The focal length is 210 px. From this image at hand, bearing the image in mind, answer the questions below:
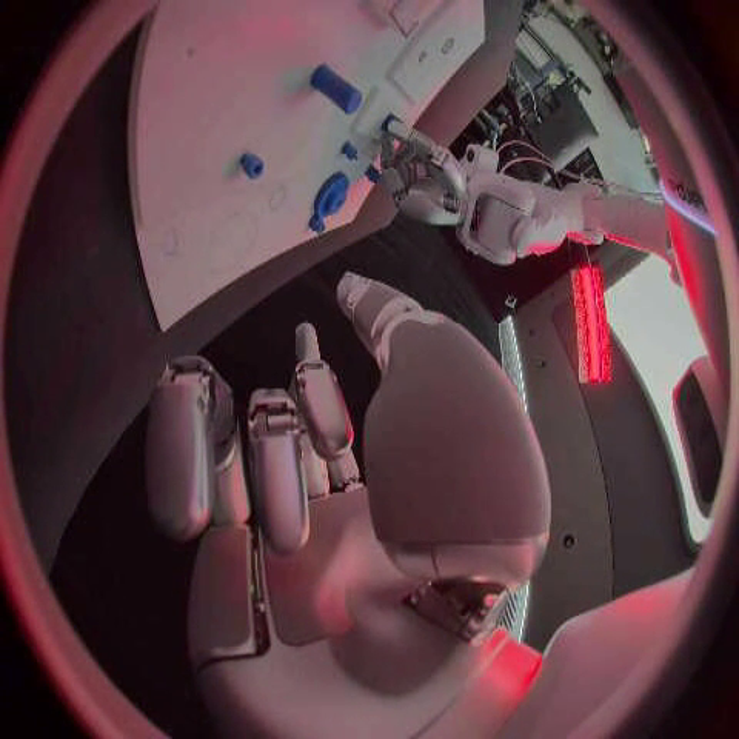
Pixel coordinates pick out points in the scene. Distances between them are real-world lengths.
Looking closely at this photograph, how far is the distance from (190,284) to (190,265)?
0.070 ft

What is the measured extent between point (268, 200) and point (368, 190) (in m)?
0.251

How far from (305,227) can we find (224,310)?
5.97 inches

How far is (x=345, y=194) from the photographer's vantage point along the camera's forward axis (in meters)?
0.256

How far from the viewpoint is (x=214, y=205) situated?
0.115 meters

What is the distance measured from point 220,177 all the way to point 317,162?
121mm

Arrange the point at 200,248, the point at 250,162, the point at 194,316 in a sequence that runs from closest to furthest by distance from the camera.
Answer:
the point at 250,162, the point at 200,248, the point at 194,316

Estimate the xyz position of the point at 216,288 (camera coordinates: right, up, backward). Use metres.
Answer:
(-0.164, 0.073, -0.192)

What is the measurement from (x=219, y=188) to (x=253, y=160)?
3.2 centimetres

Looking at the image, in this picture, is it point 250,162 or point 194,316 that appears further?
point 194,316

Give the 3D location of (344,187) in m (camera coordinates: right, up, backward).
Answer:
(-0.027, 0.202, -0.244)

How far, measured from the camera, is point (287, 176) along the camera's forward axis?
0.163m

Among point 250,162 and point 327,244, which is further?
point 327,244

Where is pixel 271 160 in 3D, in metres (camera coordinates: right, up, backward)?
(-0.077, 0.140, -0.131)

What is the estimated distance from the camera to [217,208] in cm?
12.0

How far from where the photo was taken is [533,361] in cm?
185.9

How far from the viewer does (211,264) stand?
0.526ft

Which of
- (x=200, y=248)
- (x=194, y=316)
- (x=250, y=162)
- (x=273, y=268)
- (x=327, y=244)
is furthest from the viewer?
(x=327, y=244)

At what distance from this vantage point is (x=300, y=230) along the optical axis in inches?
10.54

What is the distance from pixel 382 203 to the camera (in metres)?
0.505

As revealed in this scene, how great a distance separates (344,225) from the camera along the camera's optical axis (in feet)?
1.362

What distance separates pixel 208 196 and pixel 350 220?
34.7 centimetres
